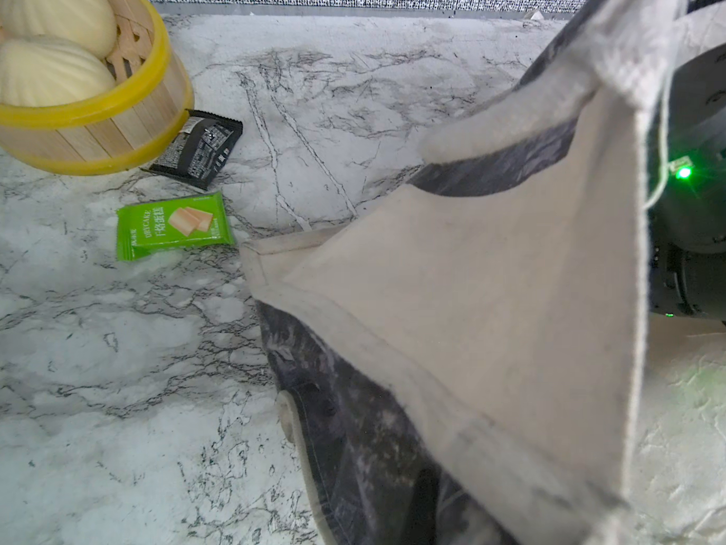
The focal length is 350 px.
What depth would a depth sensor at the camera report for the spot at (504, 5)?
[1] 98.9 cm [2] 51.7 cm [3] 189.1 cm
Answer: 2
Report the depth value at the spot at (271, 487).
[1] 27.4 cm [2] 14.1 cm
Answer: 1
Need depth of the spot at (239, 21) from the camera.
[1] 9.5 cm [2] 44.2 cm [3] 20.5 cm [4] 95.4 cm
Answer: 2
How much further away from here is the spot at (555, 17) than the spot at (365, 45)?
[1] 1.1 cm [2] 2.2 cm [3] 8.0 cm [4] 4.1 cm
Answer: 3
